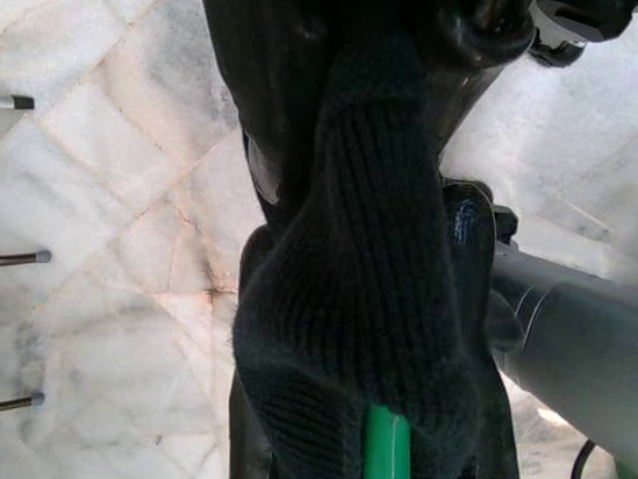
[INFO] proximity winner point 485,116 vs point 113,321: Point 485,116.
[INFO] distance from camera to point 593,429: 25 centimetres.
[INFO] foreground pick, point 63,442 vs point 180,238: Point 180,238.
